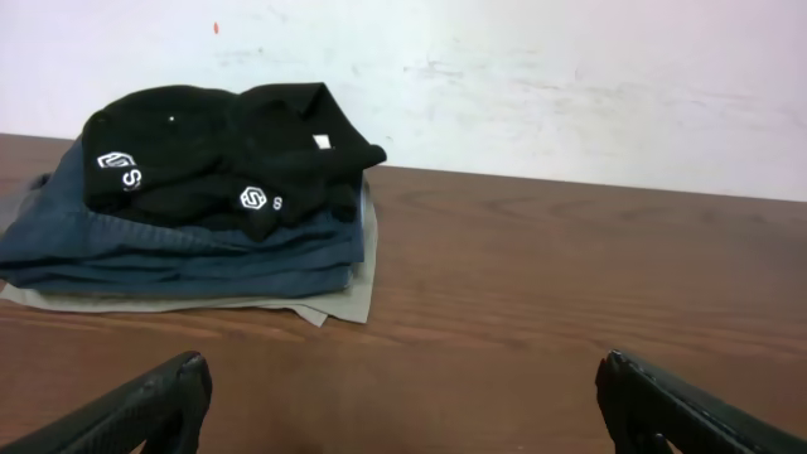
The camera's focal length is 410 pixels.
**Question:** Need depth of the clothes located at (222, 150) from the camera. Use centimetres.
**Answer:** 31.5 centimetres

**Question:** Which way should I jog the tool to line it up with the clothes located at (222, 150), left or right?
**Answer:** left

